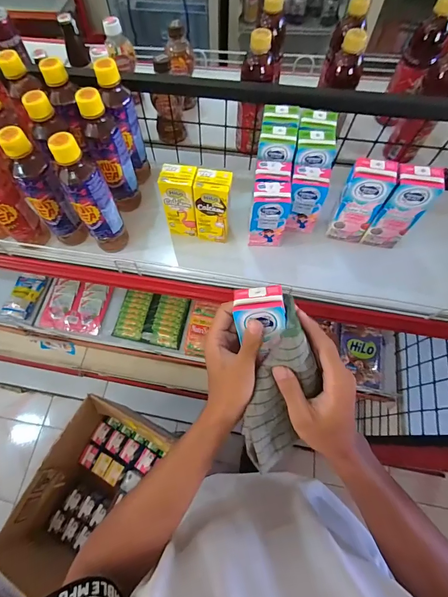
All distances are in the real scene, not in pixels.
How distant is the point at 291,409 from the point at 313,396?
28mm

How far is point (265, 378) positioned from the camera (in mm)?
341

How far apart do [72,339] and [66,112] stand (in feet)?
1.69

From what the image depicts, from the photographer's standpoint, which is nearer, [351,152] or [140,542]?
[140,542]

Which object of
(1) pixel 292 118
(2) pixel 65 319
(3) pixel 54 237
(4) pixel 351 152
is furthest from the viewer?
(2) pixel 65 319

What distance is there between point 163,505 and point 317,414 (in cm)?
20.5

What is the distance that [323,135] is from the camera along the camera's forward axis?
431mm

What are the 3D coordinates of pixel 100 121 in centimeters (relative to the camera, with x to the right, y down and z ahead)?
(-16.8, -24.0, 40.6)

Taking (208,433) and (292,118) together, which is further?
(292,118)

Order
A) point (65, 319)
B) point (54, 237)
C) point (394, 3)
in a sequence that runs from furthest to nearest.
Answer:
1. point (394, 3)
2. point (65, 319)
3. point (54, 237)

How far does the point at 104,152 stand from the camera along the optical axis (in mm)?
426

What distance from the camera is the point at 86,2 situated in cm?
186.2

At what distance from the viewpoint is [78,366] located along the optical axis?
1.07 metres

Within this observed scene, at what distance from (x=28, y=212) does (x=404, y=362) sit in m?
0.86

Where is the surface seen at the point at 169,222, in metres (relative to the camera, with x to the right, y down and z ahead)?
(-0.091, -0.126, 0.507)

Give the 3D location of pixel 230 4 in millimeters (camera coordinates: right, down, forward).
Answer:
(23, -1220, 1258)

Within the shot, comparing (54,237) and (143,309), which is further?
(143,309)

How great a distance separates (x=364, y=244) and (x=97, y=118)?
1.449 ft

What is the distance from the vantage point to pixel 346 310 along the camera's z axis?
487mm

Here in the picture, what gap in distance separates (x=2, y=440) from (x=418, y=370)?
5.273ft

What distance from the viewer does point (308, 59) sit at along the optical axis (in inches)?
26.11

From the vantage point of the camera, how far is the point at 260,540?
1.224 ft

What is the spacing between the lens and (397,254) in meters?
0.52
